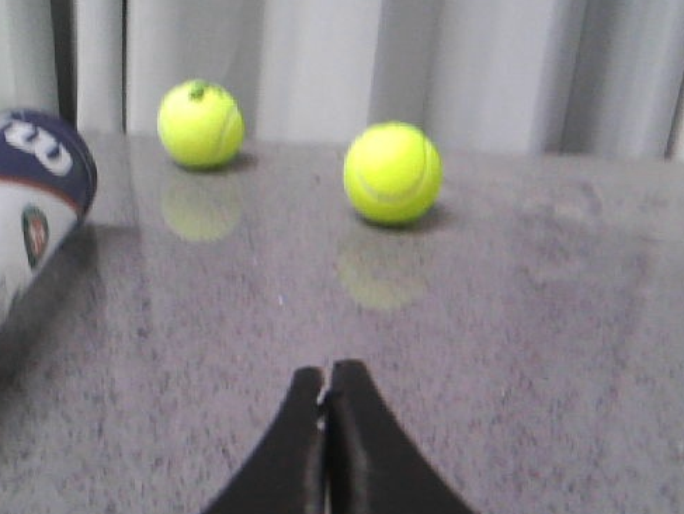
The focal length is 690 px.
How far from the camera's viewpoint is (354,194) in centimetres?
46.3

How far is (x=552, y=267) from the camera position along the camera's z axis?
0.429 metres

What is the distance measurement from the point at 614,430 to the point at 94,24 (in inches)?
21.18

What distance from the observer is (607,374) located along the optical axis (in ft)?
1.059

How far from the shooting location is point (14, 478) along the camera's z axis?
0.780 ft

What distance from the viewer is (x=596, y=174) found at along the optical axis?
62.4cm

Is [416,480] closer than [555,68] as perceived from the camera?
Yes

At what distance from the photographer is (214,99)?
538 millimetres

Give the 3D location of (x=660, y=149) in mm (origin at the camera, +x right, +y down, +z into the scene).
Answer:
(313, -106, 687)

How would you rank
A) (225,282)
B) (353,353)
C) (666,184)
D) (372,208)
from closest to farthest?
(353,353) < (225,282) < (372,208) < (666,184)

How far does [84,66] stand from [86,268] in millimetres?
316

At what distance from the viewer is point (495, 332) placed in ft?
1.152

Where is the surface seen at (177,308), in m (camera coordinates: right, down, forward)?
(-0.083, 0.026, 0.351)

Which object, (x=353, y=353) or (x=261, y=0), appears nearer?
(x=353, y=353)

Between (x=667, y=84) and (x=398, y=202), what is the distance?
0.364 m

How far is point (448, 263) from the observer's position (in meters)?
0.425

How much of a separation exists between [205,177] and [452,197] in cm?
19.5

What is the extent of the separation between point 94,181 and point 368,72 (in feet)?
1.030

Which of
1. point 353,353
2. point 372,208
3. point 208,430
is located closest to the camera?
point 208,430

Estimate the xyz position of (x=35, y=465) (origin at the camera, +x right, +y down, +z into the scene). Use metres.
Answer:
(-0.106, 0.072, 0.244)

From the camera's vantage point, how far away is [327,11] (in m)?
0.618

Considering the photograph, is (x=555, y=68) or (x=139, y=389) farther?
(x=555, y=68)

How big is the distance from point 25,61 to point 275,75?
227mm
